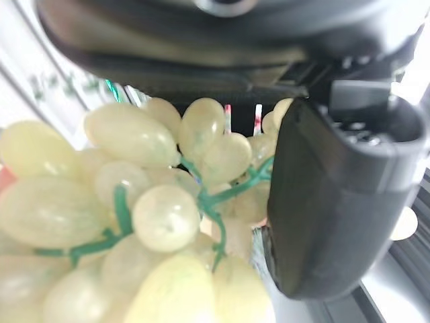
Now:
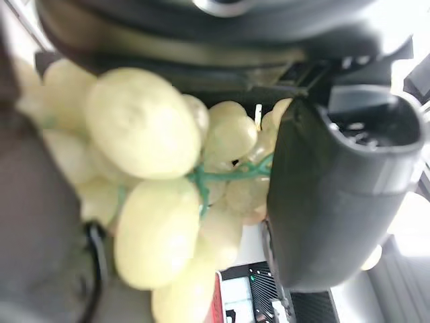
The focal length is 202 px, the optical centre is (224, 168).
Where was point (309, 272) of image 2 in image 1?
on the gripper
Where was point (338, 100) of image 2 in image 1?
moved
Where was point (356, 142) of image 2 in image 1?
on the gripper
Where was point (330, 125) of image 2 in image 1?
on the gripper
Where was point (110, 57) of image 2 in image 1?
on the gripper
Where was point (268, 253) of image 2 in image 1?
on the gripper
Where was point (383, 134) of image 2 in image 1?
on the gripper
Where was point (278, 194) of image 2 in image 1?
on the gripper
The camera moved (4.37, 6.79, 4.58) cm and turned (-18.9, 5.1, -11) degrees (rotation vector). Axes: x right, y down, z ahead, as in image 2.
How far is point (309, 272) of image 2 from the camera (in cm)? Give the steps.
In image 1: it moves with the camera, so can't triangulate
Depth by eye ≈ 6.3 cm
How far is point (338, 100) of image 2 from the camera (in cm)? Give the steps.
In image 1: it moved, so can't triangulate
Depth by eye ≈ 5.0 cm
